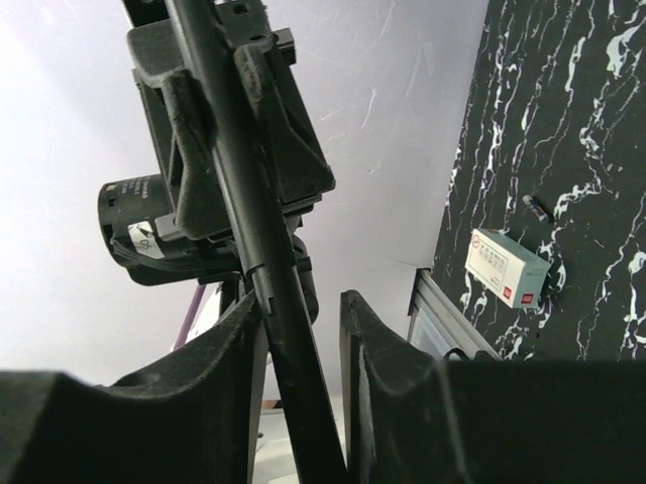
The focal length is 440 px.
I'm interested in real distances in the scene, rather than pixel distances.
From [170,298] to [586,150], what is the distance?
614 millimetres

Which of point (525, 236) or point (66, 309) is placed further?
point (66, 309)

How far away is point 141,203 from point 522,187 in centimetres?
43.4

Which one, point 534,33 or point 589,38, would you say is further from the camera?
point 534,33

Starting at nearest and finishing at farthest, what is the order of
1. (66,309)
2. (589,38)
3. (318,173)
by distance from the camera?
(318,173) → (589,38) → (66,309)

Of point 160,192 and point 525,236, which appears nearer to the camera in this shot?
point 160,192

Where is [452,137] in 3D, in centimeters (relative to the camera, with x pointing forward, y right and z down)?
(69.0, 20.5, -16.5)

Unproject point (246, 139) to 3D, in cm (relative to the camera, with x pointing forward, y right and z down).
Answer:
(11.6, -2.0, -2.7)

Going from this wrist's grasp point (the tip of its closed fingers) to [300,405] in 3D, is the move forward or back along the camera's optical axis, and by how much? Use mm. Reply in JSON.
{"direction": "back", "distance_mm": 47}

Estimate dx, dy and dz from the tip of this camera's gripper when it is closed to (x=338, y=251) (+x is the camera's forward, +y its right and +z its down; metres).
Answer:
(0.586, 0.033, -0.003)

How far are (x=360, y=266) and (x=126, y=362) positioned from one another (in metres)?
0.433

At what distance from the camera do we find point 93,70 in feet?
1.879

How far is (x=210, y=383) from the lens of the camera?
2.71 inches

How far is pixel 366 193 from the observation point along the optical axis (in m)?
0.704

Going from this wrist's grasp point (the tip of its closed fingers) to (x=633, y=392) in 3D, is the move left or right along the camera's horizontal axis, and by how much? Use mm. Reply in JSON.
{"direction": "right", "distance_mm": 29}

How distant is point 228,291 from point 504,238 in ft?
1.191

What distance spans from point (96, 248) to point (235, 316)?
2.087 feet

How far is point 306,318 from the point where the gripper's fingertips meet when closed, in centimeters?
4.1

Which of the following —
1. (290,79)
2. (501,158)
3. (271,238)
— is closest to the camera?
(271,238)

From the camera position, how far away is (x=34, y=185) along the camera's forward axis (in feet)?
2.013

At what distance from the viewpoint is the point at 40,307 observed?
682 mm

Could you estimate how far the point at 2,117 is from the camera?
576 mm

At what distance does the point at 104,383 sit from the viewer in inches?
29.72

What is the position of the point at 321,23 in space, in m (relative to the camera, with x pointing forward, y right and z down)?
(0.598, -0.002, -0.299)

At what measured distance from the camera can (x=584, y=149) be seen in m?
0.429

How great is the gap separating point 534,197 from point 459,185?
0.174 meters

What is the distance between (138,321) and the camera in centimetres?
72.1
